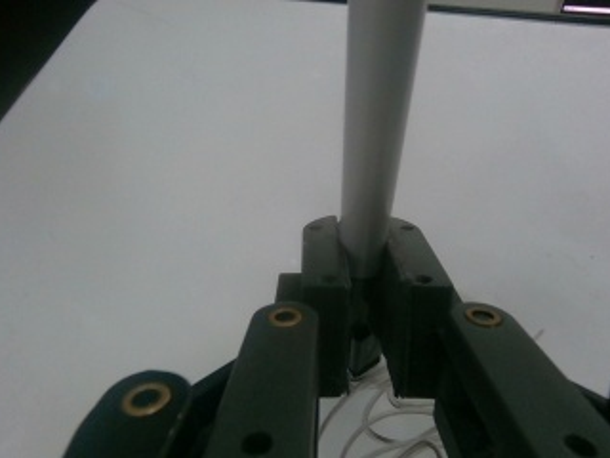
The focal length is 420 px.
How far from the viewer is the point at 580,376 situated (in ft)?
0.338

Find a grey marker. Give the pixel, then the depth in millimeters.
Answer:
(380, 115), 72 millimeters

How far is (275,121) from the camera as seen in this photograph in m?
0.186

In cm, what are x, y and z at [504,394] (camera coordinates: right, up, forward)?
(2.6, -2.2, 5.4)

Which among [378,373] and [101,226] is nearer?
[378,373]

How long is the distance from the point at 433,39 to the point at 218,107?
0.346 feet

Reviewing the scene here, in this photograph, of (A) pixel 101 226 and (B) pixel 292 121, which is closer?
(B) pixel 292 121

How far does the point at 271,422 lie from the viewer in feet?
0.167

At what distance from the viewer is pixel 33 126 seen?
28.6 cm

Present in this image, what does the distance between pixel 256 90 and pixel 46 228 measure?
13.8 cm

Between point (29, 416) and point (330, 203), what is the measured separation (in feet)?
0.511

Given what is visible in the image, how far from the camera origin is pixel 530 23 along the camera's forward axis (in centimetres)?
14.6

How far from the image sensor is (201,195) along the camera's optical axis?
0.188 metres

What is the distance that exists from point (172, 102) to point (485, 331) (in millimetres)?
207

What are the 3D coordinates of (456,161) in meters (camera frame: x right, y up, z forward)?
(0.053, 0.023, 0.141)

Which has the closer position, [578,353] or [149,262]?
[578,353]

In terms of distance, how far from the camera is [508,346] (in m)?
0.063

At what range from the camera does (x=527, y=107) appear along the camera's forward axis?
0.137m
